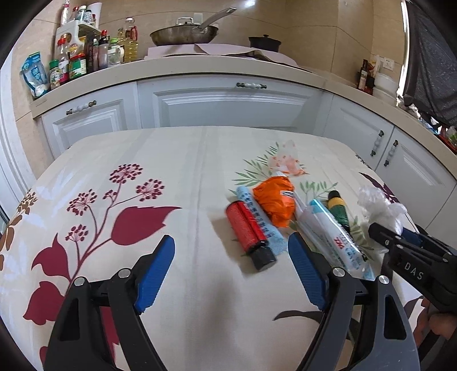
Input: Is the breadth of the orange wrapper at x=273, y=195 smaller than 2 centimetres?
[a] No [b] Yes
Output: a
Input: Say the depth of the light blue sachet.
[a] 9 centimetres [b] 16 centimetres
Output: b
